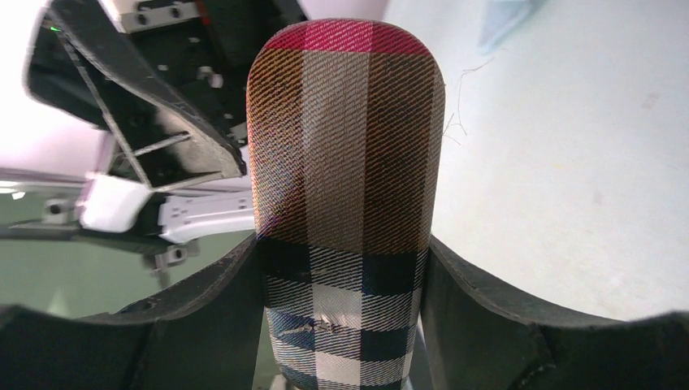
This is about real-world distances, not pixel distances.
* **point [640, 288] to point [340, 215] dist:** 22.8cm
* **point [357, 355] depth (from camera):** 12.3cm
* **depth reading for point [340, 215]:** 10.8cm
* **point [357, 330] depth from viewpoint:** 12.0cm
